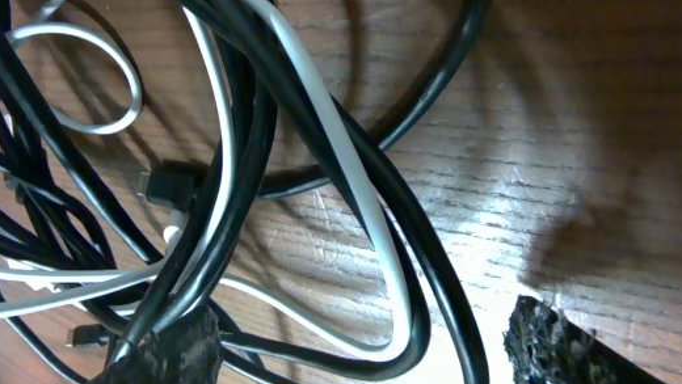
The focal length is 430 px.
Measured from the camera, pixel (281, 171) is 4.7in away.
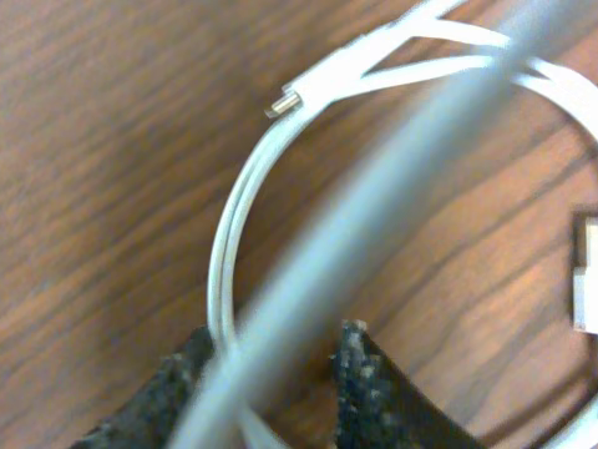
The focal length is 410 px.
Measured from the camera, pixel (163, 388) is 2.8in away.
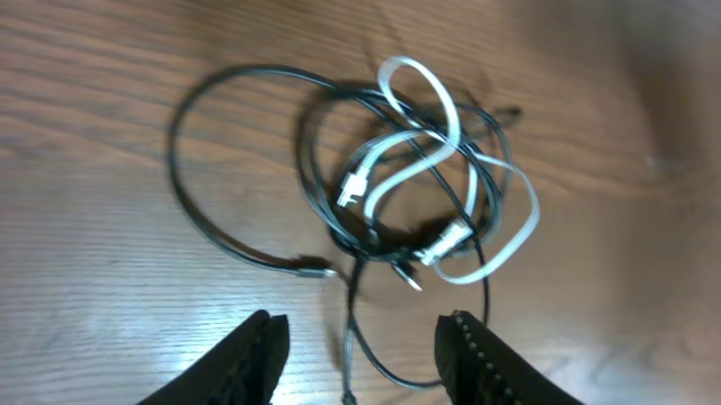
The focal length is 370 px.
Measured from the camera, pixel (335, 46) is 10.2in away.
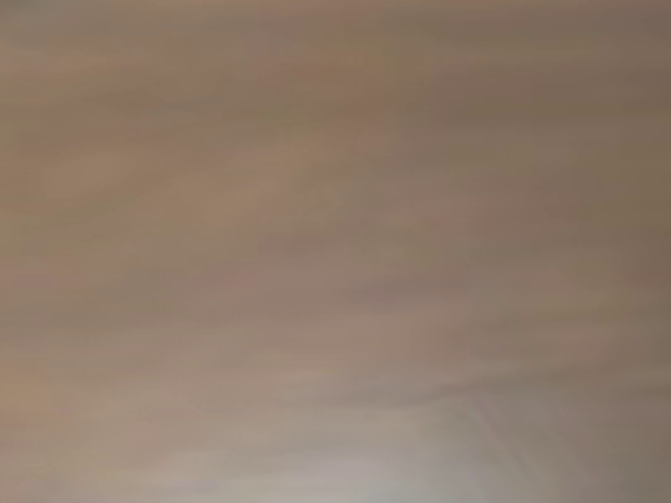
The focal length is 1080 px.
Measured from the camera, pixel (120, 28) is 14.0in away.
